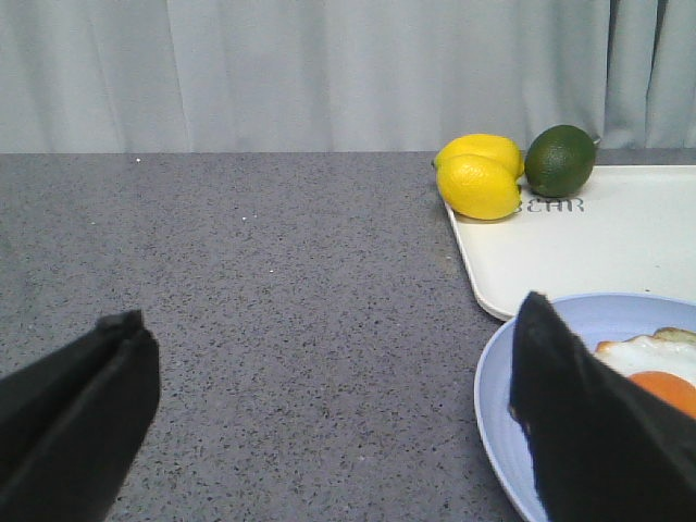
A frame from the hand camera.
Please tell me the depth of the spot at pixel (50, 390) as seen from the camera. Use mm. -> Approx. 72mm
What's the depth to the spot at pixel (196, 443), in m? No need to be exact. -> Approx. 0.30m
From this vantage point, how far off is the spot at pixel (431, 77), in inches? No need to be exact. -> Approx. 26in
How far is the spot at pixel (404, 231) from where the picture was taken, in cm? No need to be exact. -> Approx. 51cm
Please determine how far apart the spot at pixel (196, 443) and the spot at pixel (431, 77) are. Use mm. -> Approx. 500mm
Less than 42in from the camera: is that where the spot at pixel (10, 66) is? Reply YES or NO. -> YES
